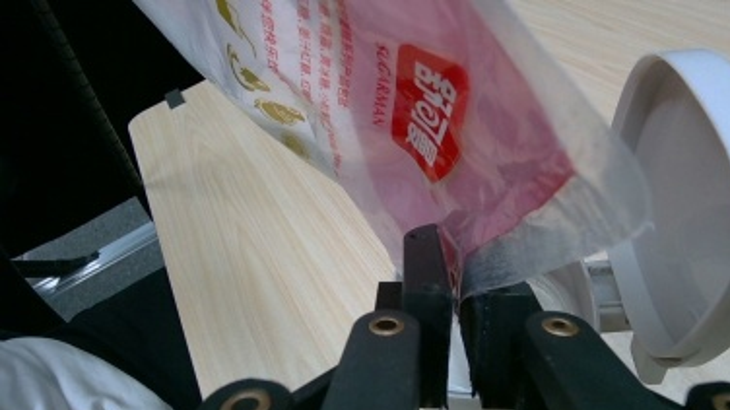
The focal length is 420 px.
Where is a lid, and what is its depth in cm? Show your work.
Pixel: (707, 267)
Endpoints: (709, 51), (709, 358)
Apparent size = 358 - 51 = 307 px
Real size ~ 7.3 cm
Distance from the camera = focal length * real size / apparent size = 420 * 7.3 / 307 = 10.0 cm
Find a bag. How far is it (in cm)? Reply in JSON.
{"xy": [410, 92], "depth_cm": 9.7}
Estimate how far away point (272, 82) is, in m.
0.15
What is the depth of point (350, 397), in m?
0.06
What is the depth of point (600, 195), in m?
0.07
